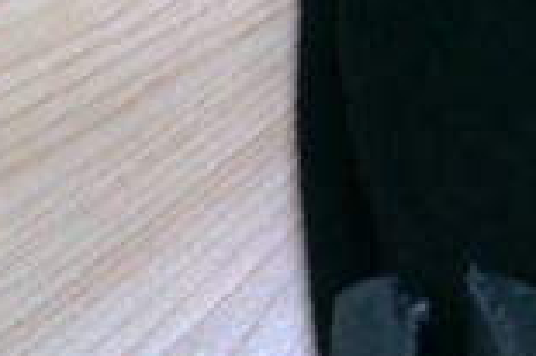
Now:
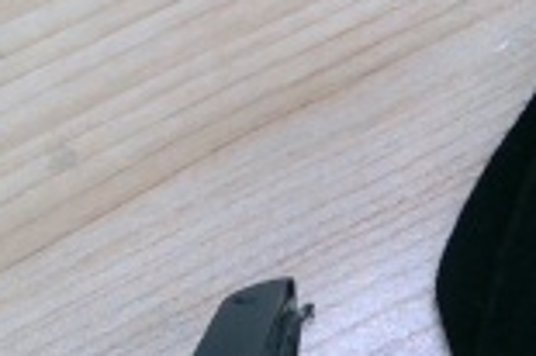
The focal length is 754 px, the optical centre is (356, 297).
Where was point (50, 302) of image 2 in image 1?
out of view
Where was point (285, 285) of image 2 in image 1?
on the gripper
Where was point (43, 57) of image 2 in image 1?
out of view
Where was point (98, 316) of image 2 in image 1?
out of view
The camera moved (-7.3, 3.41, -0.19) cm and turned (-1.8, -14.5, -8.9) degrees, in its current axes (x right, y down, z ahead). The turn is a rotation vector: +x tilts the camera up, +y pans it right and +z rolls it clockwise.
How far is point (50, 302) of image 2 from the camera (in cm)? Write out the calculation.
In image 1: out of view, so can't triangulate
Depth ≈ 13.2 cm
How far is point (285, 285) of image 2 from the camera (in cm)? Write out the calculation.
In image 1: it moves with the camera, so can't triangulate
Depth ≈ 9.8 cm
